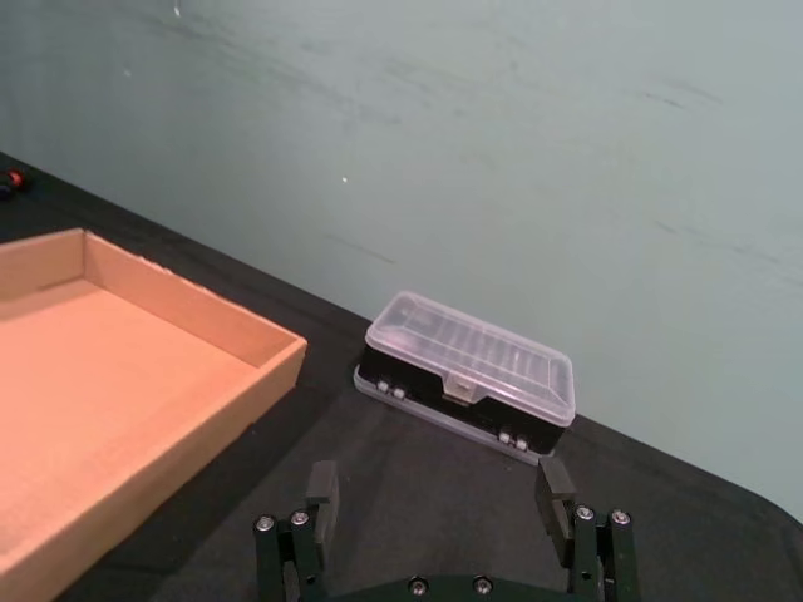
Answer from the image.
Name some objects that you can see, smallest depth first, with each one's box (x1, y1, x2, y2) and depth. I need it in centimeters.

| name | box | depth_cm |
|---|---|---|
| brown cardboard box | [0, 231, 306, 602] | 30.6 |
| clear plastic storage box | [356, 292, 575, 453] | 34.8 |

